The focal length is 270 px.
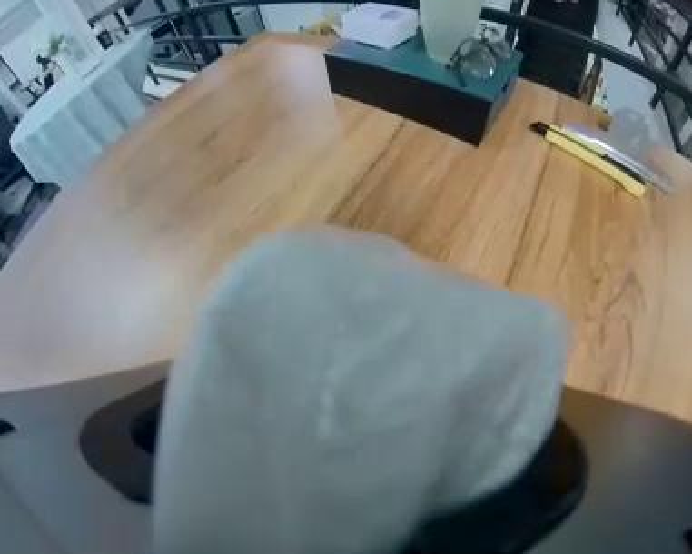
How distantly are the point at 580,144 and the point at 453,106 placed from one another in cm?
18.0

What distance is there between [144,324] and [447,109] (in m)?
0.425

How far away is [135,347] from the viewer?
0.253 m

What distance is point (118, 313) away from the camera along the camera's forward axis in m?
0.270

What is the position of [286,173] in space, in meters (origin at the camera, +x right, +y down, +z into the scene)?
(-0.074, -0.126, 0.315)

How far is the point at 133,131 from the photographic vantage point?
419 millimetres

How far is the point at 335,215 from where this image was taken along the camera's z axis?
283 mm

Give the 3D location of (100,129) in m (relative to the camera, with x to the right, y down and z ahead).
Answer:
(-1.130, -0.627, 0.867)

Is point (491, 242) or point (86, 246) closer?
point (491, 242)

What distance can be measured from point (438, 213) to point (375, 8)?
320mm

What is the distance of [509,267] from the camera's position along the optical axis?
0.239m

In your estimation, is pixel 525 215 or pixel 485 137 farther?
pixel 485 137

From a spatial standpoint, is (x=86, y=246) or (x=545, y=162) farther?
(x=86, y=246)

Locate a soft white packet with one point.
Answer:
(353, 405)

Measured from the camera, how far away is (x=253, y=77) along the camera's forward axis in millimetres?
425

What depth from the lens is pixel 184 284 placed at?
0.901ft

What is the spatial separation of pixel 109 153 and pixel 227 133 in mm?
296

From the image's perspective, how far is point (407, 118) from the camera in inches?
12.85
